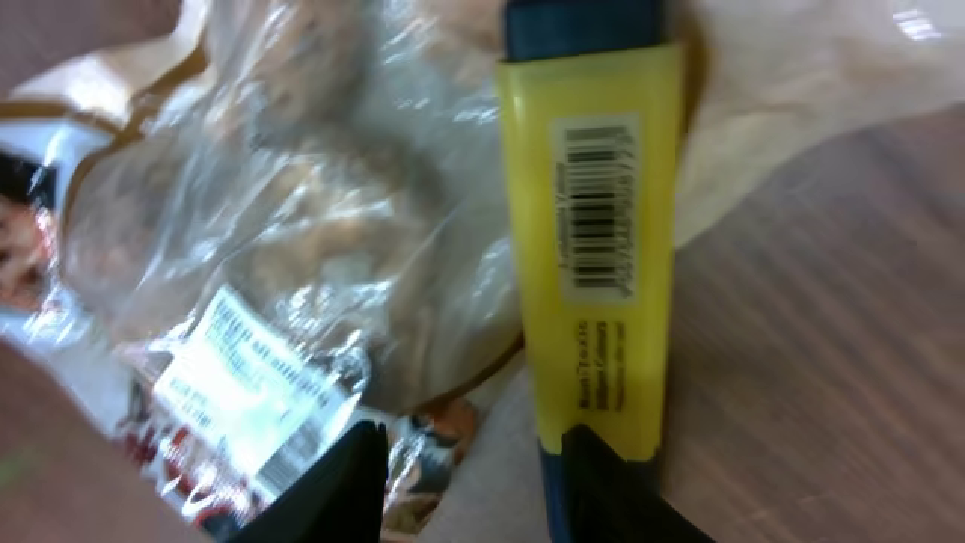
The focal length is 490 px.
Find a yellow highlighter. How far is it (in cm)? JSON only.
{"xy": [591, 70], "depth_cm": 7.4}
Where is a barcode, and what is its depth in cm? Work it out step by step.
Pixel: (597, 168)
Endpoints: (598, 118), (598, 297)
Apparent size = 297 − 118 = 179 px
True size ≈ 3.0 cm
Distance from the camera = focal length × true size ÷ apparent size = 490 × 3.0 ÷ 179 = 8.2 cm
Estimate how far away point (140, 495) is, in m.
0.169
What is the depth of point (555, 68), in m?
0.074
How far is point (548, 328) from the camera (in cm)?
9.0
